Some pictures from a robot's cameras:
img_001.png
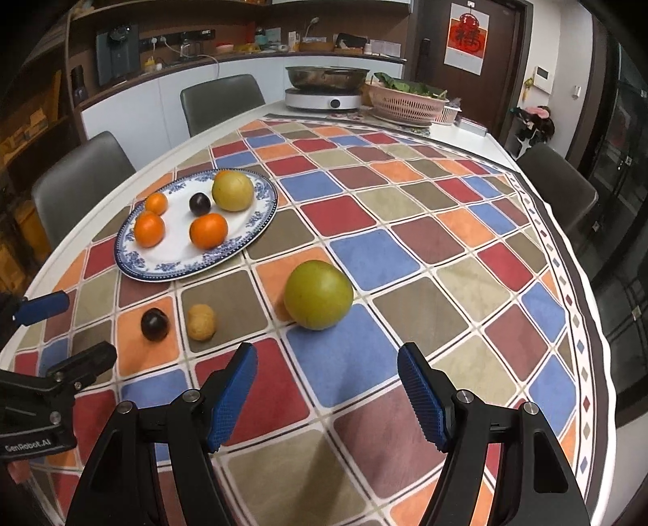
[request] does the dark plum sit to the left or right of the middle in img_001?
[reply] left
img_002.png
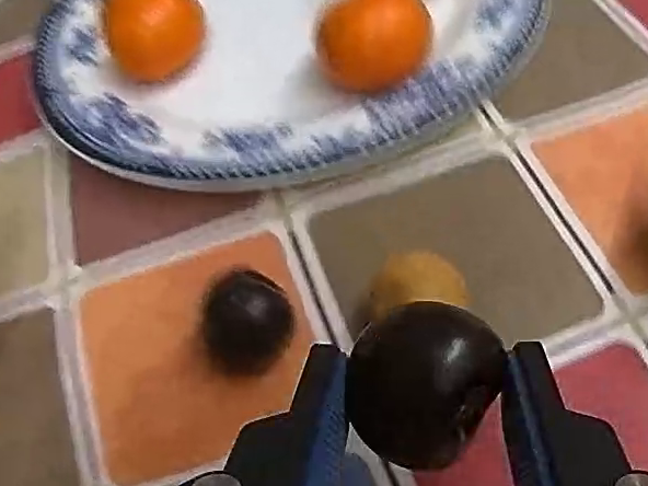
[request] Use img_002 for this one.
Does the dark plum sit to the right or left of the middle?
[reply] right
